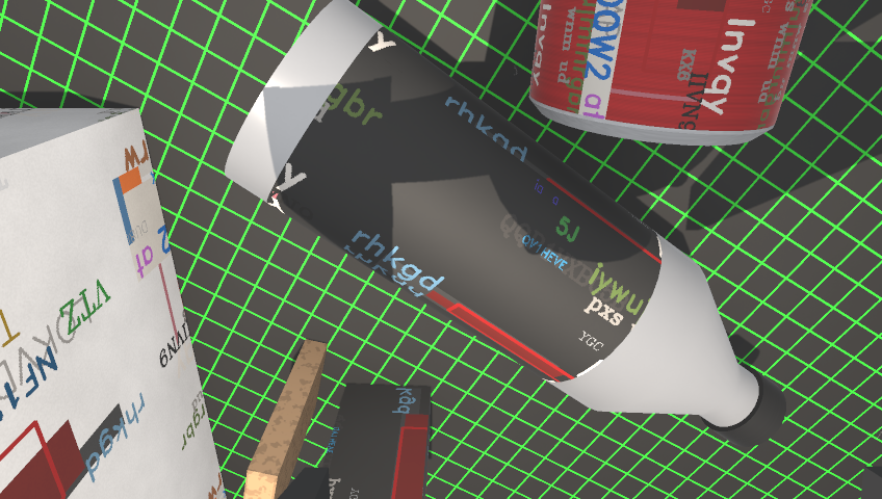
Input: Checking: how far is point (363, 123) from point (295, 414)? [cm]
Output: 12.4
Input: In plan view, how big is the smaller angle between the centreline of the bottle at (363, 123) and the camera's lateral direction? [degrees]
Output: 36
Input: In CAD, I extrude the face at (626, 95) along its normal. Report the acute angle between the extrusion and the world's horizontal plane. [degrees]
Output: 62
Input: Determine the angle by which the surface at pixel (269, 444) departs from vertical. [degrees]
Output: 0
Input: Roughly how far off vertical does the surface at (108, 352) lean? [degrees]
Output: 0
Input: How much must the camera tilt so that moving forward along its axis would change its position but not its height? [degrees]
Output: 65
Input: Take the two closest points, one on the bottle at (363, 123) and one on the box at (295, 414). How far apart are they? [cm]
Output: 6.7
